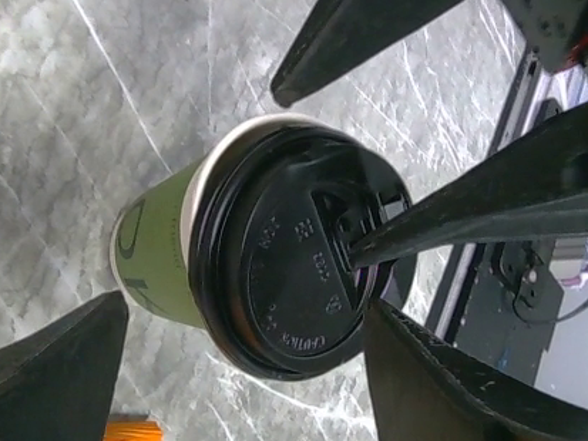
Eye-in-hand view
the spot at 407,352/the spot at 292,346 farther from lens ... spot at 292,346
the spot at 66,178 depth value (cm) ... 25.3
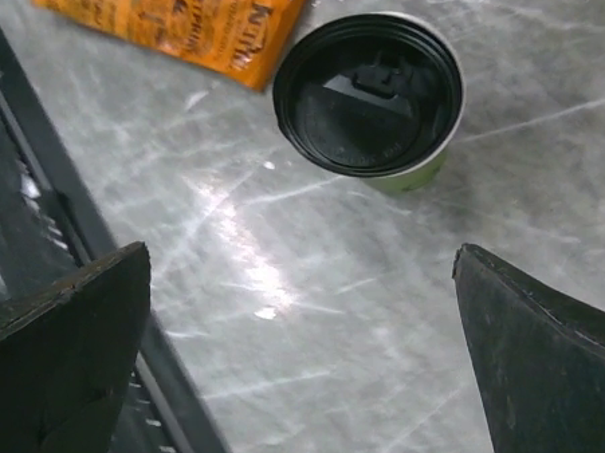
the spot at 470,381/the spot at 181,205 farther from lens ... spot at 181,205
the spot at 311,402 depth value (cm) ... 35.6
